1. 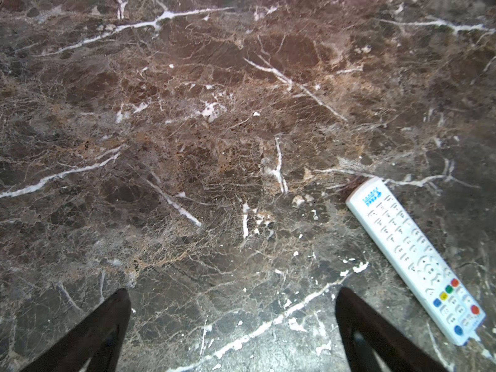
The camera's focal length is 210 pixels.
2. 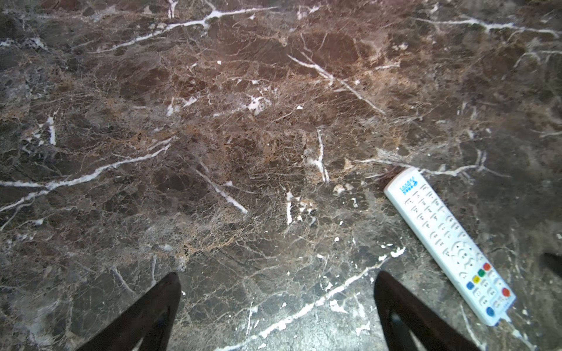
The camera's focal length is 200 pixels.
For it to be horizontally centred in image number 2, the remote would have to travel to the left.
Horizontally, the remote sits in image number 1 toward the right.
